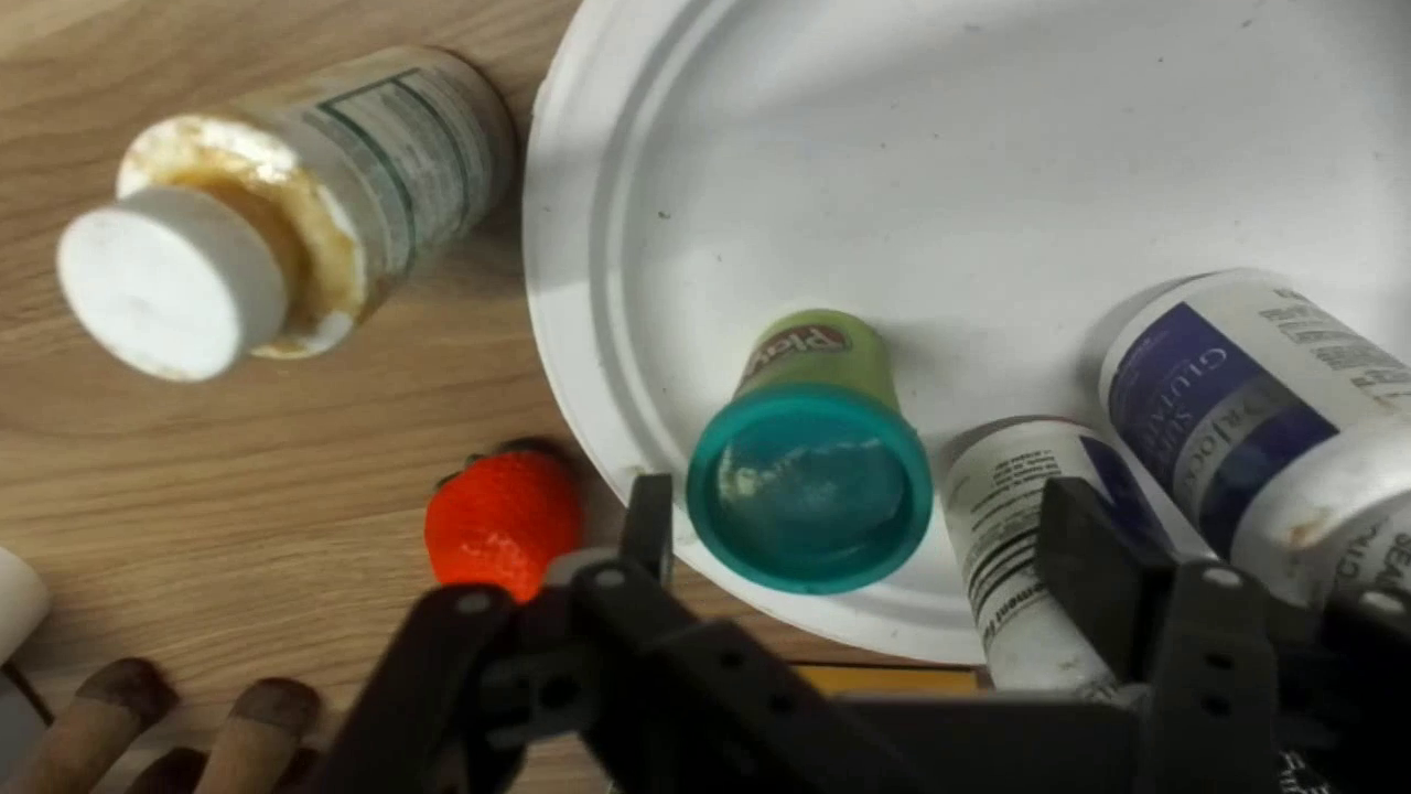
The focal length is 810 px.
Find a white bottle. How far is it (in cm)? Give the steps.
Position in the image: (305, 189)
Edge pixels: (251, 93), (331, 346)
Size in the image = √((331 − 251)² + (346 − 93)²) = 265 px
Physical size ≈ 4.2 cm
Distance = focal length × physical size / size in the image = 810 × 4.2 / 265 = 12.8 cm
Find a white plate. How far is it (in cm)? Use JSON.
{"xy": [948, 167], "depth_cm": 17.8}
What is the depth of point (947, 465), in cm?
21.8
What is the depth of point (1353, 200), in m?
0.168
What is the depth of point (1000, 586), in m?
0.166
